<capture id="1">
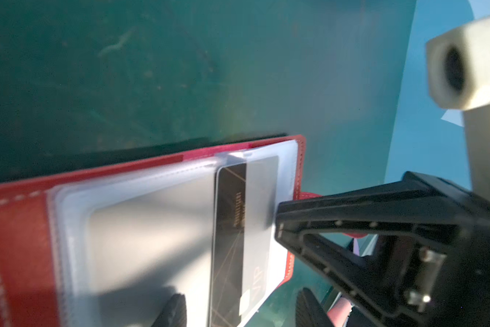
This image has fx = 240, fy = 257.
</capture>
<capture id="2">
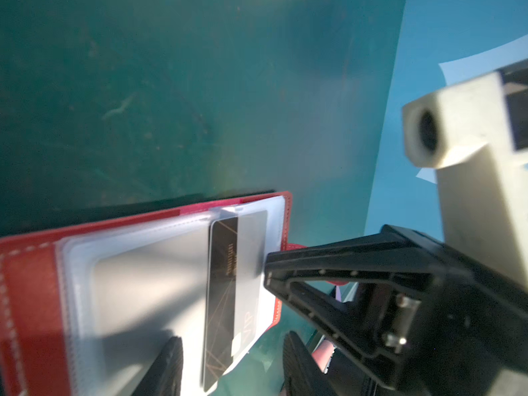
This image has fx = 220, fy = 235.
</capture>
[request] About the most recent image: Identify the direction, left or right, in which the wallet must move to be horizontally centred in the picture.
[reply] right
